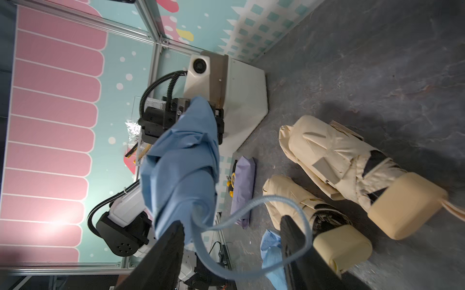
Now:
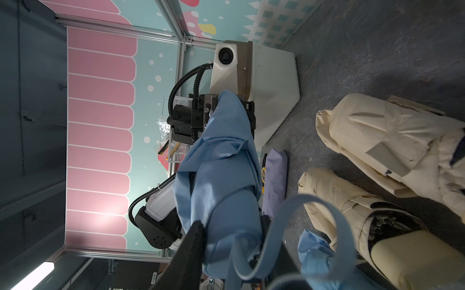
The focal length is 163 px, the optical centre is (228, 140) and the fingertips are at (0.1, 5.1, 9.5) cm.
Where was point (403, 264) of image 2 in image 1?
[332, 250]
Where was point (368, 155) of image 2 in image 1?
[313, 167]
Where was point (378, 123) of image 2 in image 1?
[322, 142]
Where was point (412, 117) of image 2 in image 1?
[343, 139]
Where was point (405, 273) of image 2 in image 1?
[333, 257]
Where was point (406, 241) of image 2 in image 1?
[336, 232]
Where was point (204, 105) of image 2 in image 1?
[177, 108]
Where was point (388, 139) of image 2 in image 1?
[327, 155]
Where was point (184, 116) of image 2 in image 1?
[156, 118]
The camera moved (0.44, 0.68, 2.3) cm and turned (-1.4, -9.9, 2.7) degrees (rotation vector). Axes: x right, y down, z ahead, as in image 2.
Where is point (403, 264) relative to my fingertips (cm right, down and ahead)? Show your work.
Match in image 1: (332, 250)
Lens distortion: small
With the camera's turn undone = (332, 250) rotated by (1.4, 9.9, -2.7) degrees = (381, 253)
Parallax in x = 381 - 403 = -22 px
Pixels from centre = 381 - 228 = 153 px
Depth = (focal length · move right - pixels from centre · move ahead) / parallax = (163 · 0.44 - 153 · 2.3) / (-22) = (71.72 - 351.9) / (-22) = -280.18 / (-22) = 12.7 cm
Right of the camera ≈ 13.7 cm
Down from the camera ≈ 9.1 cm
Offset = (right, down, depth) - fingertips = (13.7, 9.1, 12.7) - (0.1, 5.1, 9.5) = (13.6, 4.0, 3.2) cm
Between the fingers? no
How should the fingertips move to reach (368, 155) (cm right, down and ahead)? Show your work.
Match in image 1: (313, 167)
Lens distortion: small
With the camera's turn undone = (313, 167) rotated by (1.4, 9.9, -2.7) degrees = (354, 161)
Parallax in x = 354 - 368 = -14 px
Pixels from centre = 354 - 228 = 126 px
Depth = (focal length · move right - pixels from centre · move ahead) / parallax = (163 · 0.44 - 126 · 2.3) / (-14) = (71.72 - 289.8) / (-14) = -218.08 / (-14) = 15.6 cm
Right of the camera = (x - centre x) · depth / focal length = (368 - 228) · 15.6 / 163 = 13.4 cm
Down from the camera = (y - centre y) · depth / focal length = (155 - 140) · 15.6 / 163 = 1.4 cm
Offset = (right, down, depth) - fingertips = (13.4, 1.4, 15.6) - (0.1, 5.1, 9.5) = (13.3, -3.7, 6.1) cm
Between the fingers? no
